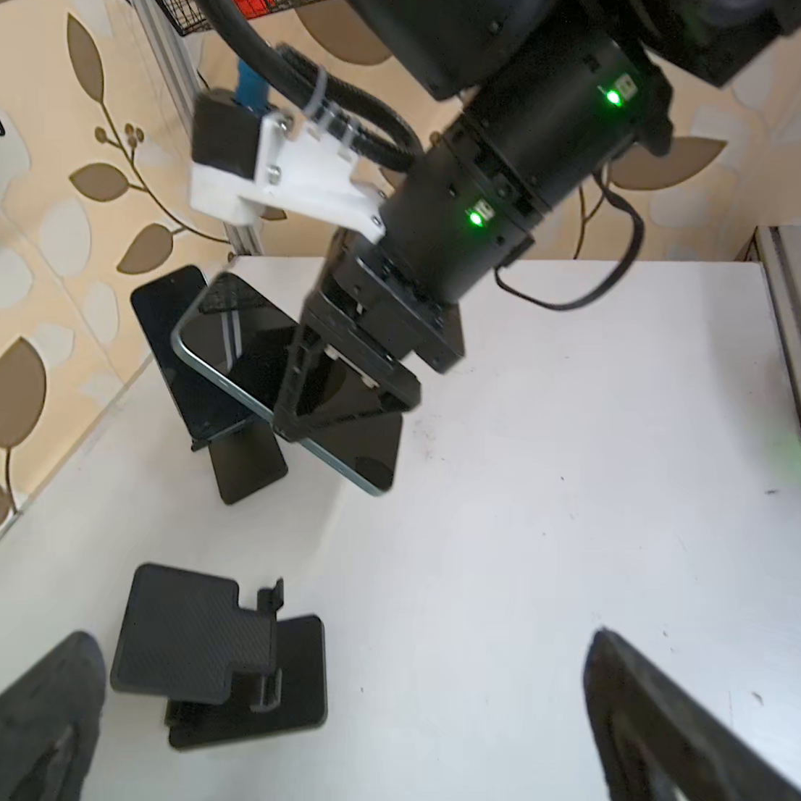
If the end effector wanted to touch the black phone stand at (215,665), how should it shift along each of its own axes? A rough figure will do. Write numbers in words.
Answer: eight centimetres to the left; eighteen centimetres down; thirteen centimetres forward
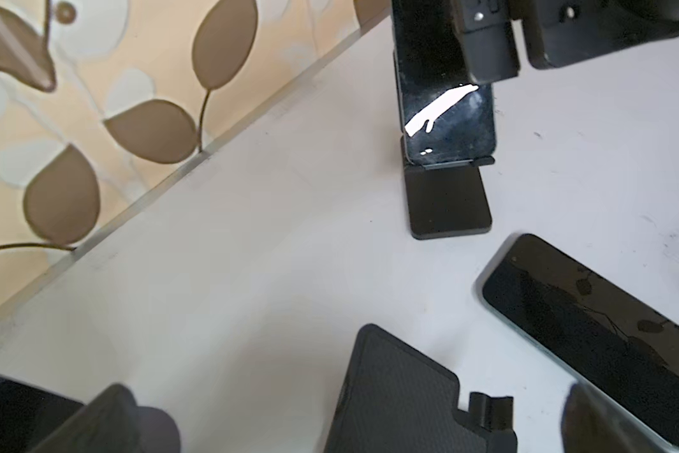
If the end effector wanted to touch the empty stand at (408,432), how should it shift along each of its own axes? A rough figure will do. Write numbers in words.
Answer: three centimetres to the right; eleven centimetres down; seven centimetres forward
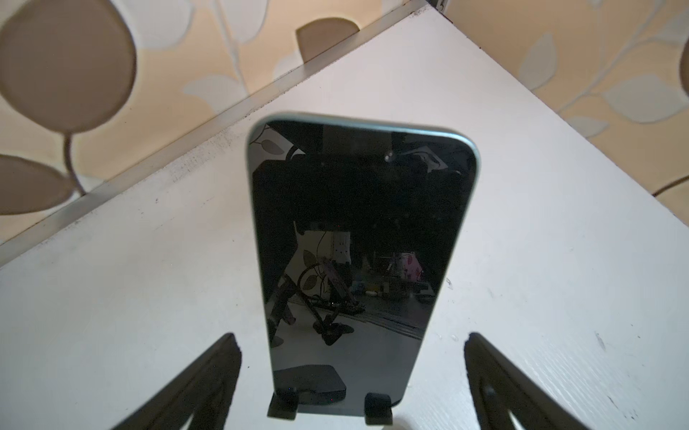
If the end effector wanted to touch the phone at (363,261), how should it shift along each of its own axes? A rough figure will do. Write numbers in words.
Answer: one centimetre to the right; three centimetres up; one centimetre forward
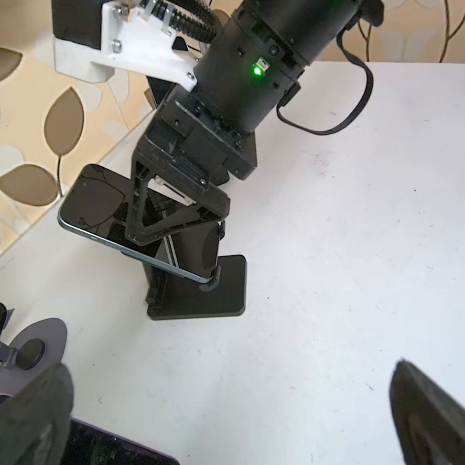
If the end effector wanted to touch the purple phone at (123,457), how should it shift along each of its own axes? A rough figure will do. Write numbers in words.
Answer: seven centimetres to the left; sixteen centimetres down; six centimetres forward
